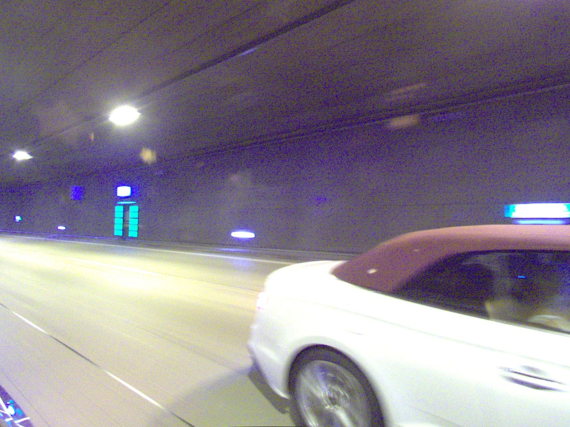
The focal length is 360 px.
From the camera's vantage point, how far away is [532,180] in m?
8.51

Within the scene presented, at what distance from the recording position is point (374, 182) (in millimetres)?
11073

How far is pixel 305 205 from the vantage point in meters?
12.7

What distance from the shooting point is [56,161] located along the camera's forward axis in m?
20.0

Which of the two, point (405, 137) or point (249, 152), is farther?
point (249, 152)

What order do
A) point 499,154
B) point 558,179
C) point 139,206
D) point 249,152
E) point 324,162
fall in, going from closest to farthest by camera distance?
point 558,179 → point 499,154 → point 324,162 → point 249,152 → point 139,206

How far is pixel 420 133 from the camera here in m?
10.3

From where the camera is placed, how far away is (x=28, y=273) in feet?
33.0

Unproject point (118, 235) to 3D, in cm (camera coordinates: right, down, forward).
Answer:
(-1019, 132, 2143)

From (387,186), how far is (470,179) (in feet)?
7.31

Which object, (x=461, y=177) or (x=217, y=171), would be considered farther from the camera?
(x=217, y=171)

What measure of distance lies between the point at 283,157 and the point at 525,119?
7529mm

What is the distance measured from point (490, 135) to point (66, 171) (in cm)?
2473

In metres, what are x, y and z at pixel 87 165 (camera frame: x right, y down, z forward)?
(-11.98, -2.82, 21.21)

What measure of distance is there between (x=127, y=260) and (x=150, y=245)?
598 centimetres

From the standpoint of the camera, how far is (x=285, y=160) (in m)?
13.4

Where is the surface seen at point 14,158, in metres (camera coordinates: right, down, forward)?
(-14.26, -2.80, 18.34)

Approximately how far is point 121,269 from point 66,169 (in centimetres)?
1569

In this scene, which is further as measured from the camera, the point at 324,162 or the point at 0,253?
the point at 0,253

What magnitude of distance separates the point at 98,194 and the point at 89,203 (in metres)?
1.43

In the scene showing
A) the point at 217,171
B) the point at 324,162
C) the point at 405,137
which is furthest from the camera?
the point at 217,171

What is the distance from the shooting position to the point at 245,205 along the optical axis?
1458 cm

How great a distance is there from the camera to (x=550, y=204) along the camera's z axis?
27.0 feet
